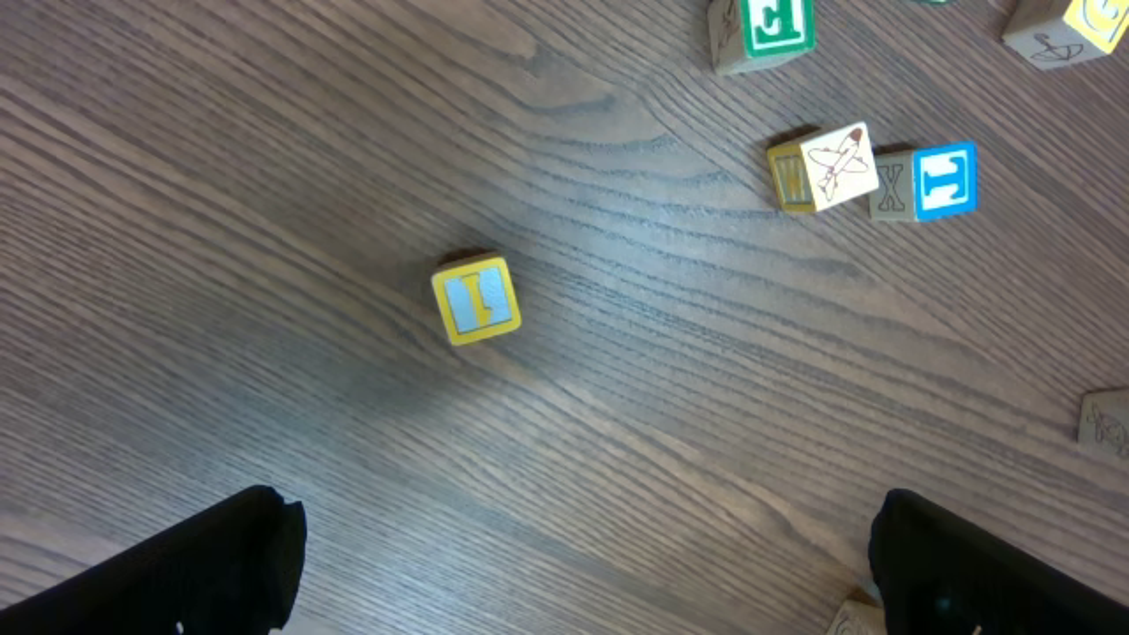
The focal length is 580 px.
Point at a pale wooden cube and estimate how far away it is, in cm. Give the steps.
Pixel: (1103, 425)
Edge pixels: (1103, 392), (1103, 452)
Span in the image = 452 - 392 = 60 px
Actual span: about 3.2 cm
Depth = focal length * actual span / span in the image = 580 * 3.2 / 60 = 30.9 cm
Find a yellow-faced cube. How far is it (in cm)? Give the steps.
Pixel: (471, 283)
Edge pixels: (465, 259), (487, 337)
Span in the image = sqrt((487 - 465)^2 + (337 - 259)^2) = 81 px
Actual span: about 3.2 cm
Depth = focal length * actual span / span in the image = 580 * 3.2 / 81 = 22.9 cm
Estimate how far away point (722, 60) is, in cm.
24.2
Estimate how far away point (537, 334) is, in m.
0.263
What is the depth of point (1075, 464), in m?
0.324
